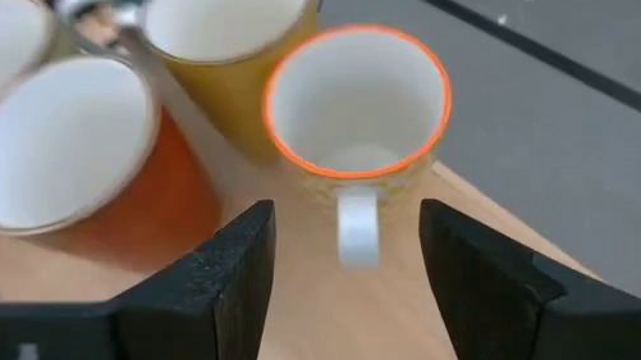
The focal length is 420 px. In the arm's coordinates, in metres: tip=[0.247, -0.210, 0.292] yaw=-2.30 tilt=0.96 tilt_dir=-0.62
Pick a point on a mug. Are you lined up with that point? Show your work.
Mug: pixel (360, 91)
Where the gripper would land if lowered vertically: (375, 328)
Error right in the image ≈ 0.003 m
Error up in the image ≈ 0.097 m
Image right, in the arm's axes = (cos(yaw), sin(yaw)) = (cos(-2.30), sin(-2.30)) = (-0.666, -0.746)
Image up, in the arm's axes = (-sin(yaw), cos(yaw)) = (0.746, -0.666)
Move = error right × image right + error up × image up = 0.003 × (-0.666, -0.746) + 0.097 × (0.746, -0.666) = (0.070, -0.067) m
Goal = tip + move = (0.247, -0.210) + (0.070, -0.067) = (0.317, -0.277) m
Distance to move = √(0.070² + (-0.067)²) = 0.097 m
Lined up (within 0.02 m)? 0.097 ≥ 0.02, so no
